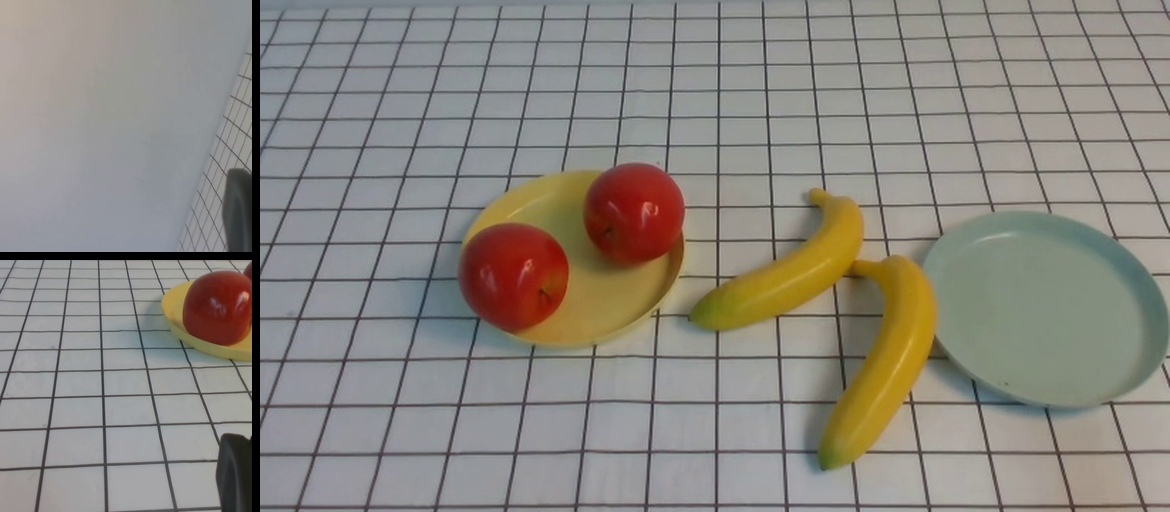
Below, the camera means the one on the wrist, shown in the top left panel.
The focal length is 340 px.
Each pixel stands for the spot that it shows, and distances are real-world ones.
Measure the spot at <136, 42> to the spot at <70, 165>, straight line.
29.1 cm
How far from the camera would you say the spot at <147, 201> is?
77.3 cm
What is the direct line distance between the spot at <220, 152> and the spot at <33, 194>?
41.4 cm
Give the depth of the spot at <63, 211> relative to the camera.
76.3 cm
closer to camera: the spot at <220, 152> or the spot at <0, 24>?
the spot at <0, 24>
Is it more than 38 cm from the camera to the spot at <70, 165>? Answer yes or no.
yes
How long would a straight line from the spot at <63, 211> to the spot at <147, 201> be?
19.5 cm
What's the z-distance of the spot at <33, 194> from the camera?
74.0 cm
